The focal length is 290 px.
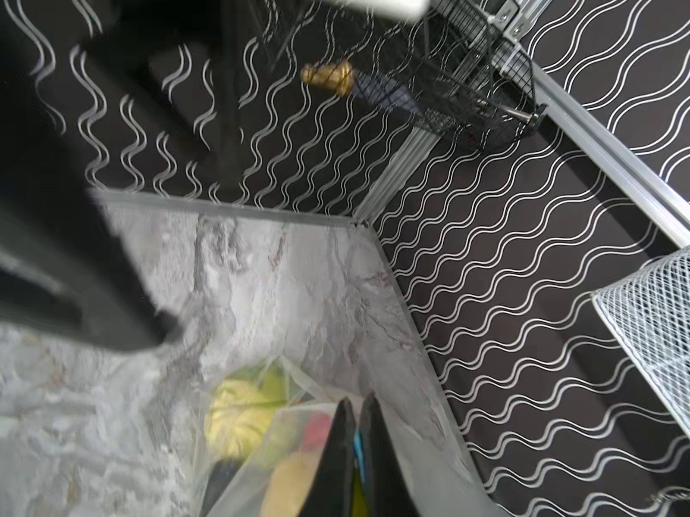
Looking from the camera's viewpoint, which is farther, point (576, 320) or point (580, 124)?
point (576, 320)

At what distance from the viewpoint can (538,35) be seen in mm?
420

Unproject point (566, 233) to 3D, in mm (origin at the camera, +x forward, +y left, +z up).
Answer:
(398, -316, 34)

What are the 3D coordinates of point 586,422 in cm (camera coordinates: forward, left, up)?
(37.8, -32.4, -20.5)

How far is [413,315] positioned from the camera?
61.4cm

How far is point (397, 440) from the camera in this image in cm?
42.8

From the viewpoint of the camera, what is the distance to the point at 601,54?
363 mm

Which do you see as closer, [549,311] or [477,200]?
[549,311]

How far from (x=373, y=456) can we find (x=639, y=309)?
297 millimetres

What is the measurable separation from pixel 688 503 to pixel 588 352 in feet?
0.515

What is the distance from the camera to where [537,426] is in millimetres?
426

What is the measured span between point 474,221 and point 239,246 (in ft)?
1.332

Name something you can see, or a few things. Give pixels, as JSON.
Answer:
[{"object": "zip-top bag", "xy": [262, 448]}]

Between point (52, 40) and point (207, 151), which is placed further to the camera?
point (52, 40)

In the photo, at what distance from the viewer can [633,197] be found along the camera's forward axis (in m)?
0.304

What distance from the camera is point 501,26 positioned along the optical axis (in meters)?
0.419

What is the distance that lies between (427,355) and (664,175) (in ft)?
1.391

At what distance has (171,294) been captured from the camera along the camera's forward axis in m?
0.384
